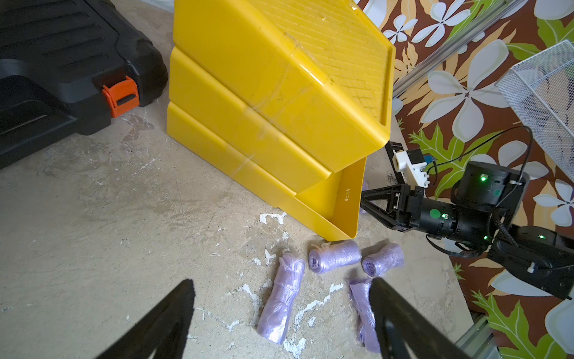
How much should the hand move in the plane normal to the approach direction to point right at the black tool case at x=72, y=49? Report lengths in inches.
left: 8.8 in, up: 4.1 in
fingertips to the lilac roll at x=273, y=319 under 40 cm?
yes
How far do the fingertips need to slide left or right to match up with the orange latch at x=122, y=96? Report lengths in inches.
left: 7.8 in
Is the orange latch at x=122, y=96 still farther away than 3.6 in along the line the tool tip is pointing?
yes
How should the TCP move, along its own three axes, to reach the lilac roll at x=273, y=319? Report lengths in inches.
left: 0.6 in, down: 7.4 in, forward: 3.7 in
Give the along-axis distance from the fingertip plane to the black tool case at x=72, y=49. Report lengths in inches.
roughly 7.2 in
